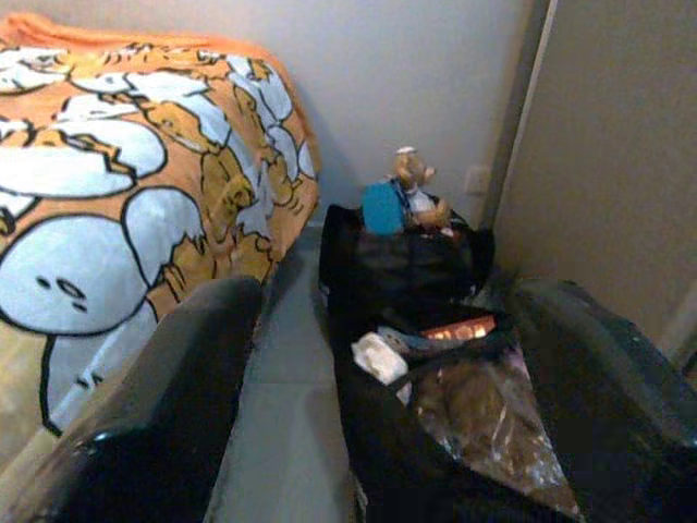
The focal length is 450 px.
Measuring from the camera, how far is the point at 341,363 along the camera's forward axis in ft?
2.33

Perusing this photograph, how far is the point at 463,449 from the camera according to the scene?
56.2 cm

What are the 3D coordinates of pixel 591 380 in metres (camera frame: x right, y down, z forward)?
(0.038, 0.019, 0.071)

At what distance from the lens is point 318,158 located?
3.933 ft

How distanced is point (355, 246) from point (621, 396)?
2.856 feet

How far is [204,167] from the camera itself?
592 mm

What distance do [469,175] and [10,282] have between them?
115.1 centimetres

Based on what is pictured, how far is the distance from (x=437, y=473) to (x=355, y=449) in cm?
17.0

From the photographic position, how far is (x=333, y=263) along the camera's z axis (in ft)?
3.32

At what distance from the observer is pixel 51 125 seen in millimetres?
493

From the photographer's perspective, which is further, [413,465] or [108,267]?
[413,465]

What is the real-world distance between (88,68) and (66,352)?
63.0 centimetres

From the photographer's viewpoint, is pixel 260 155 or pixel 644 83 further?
pixel 260 155

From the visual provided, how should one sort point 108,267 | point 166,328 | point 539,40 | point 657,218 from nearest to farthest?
point 166,328, point 108,267, point 657,218, point 539,40

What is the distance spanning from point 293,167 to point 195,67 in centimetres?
27.8

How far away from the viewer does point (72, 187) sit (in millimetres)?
403

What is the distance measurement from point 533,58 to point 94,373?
104.8 cm

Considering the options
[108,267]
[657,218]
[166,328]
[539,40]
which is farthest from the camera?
[539,40]

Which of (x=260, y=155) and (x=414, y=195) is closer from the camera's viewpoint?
(x=260, y=155)

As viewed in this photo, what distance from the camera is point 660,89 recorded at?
2.039 feet

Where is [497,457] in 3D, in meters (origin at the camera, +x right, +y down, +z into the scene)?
(0.179, 0.242, 0.548)

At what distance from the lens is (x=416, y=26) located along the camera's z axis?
101.8 cm

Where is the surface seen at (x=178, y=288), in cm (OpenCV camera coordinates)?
(-18.7, 2.9, 47.7)
